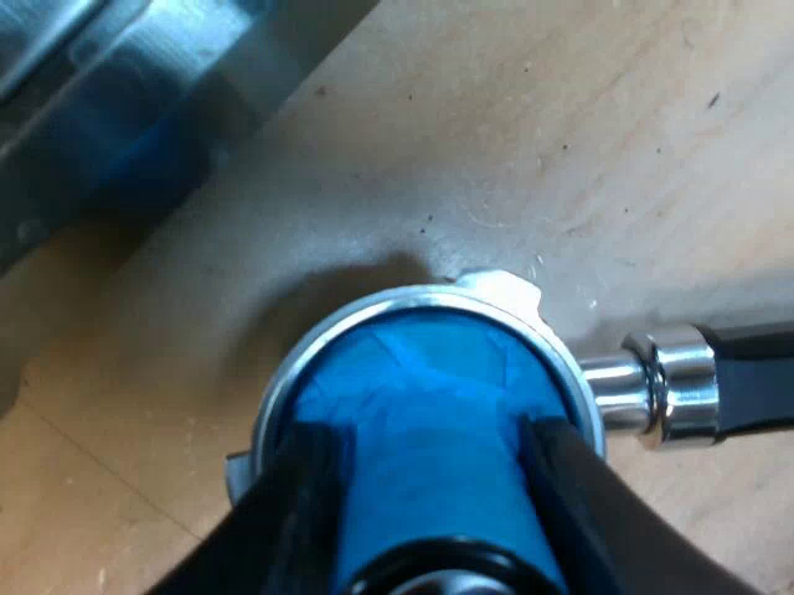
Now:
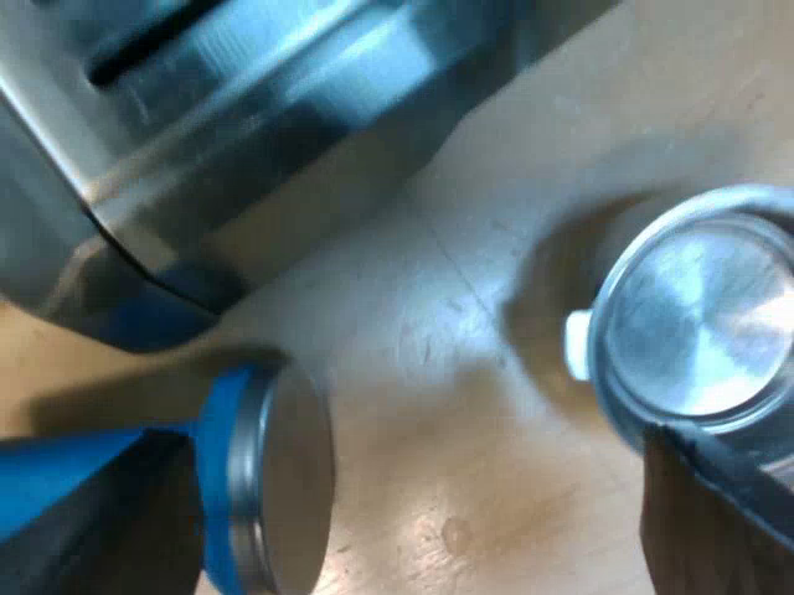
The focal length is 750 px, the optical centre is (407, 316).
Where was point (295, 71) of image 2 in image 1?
out of view
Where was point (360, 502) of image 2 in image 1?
out of view
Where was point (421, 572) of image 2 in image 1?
out of view
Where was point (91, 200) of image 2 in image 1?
out of view
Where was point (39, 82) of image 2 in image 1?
out of view
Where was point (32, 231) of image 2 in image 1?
out of view
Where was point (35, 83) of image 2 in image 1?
out of view
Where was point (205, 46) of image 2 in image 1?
out of view
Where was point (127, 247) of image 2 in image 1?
out of view
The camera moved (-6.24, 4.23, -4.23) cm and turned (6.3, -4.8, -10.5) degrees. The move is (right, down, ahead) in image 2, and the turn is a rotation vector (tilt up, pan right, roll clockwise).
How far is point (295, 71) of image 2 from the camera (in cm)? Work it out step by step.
Match in image 1: out of view, so can't triangulate
Depth ≈ 11.9 cm
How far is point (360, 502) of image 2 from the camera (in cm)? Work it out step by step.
Match in image 1: out of view, so can't triangulate
Depth ≈ 18.4 cm
